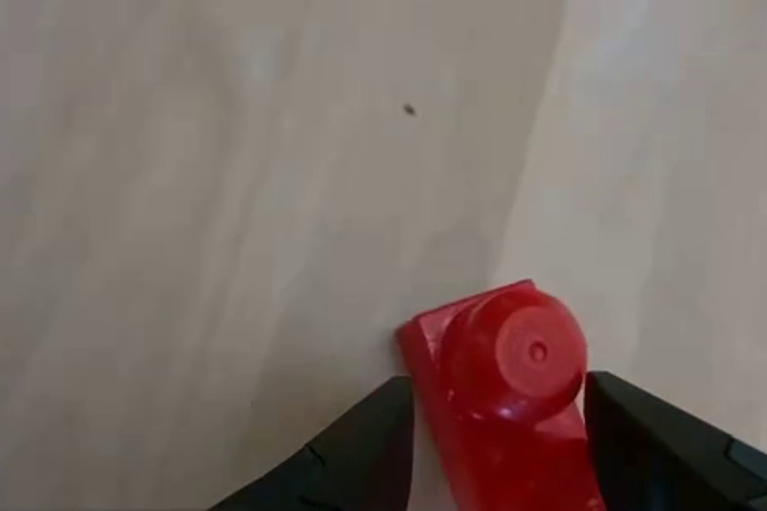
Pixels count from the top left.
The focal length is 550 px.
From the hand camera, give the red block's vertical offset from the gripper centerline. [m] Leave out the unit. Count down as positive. -0.013
